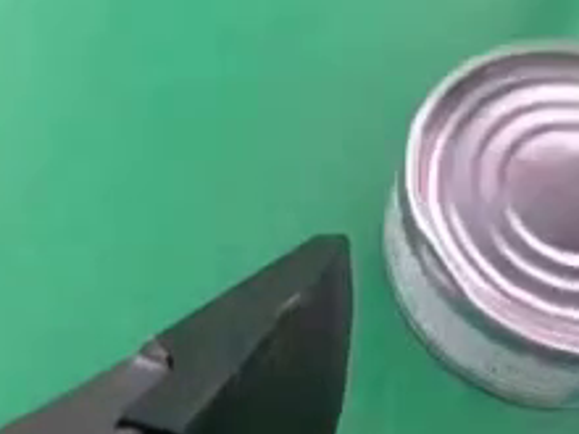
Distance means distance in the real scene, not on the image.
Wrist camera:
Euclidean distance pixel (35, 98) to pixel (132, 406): 7.1 inches.
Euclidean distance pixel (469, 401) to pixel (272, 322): 5.0 inches.
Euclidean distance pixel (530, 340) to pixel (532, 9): 4.9 inches.
